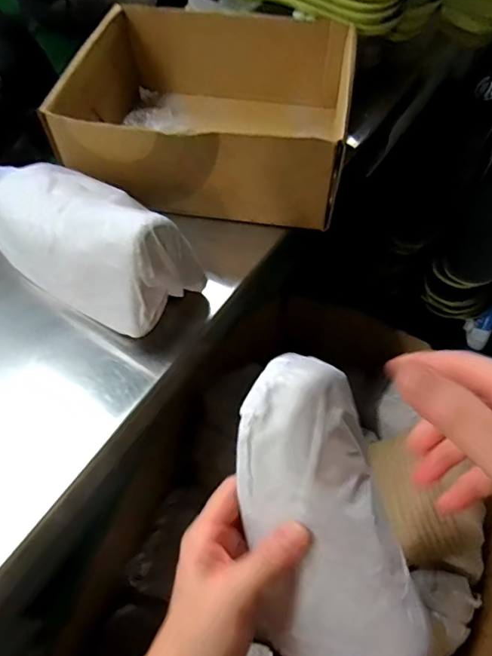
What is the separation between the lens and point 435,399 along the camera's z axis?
0.207 metres

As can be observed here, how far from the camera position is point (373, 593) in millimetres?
286

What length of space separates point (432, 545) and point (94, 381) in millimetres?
395

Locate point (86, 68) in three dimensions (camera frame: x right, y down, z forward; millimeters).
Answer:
(-157, -255, 483)

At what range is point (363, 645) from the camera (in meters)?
0.288

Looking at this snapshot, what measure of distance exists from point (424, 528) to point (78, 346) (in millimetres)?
406

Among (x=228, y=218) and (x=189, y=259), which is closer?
(x=189, y=259)

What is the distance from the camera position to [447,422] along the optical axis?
204mm

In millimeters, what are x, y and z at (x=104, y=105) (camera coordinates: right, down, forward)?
(-150, -237, 521)

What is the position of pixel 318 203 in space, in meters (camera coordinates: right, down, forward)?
(0.065, -0.112, 0.441)

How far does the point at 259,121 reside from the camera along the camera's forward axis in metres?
0.595

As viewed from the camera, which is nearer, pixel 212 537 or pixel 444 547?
pixel 212 537

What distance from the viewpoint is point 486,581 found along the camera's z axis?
22.59 inches

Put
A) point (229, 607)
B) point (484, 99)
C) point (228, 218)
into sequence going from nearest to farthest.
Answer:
point (229, 607) < point (228, 218) < point (484, 99)

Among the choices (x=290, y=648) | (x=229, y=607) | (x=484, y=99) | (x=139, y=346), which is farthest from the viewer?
(x=484, y=99)

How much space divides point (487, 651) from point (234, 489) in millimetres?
409

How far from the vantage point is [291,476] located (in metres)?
0.291

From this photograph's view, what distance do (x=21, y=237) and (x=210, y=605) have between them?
30.9cm

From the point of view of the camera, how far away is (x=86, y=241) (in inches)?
14.26

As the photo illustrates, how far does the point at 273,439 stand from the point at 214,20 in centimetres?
47.0

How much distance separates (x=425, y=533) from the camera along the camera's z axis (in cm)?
51.8

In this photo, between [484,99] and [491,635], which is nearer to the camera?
[491,635]

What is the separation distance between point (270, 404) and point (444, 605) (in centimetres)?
40.0
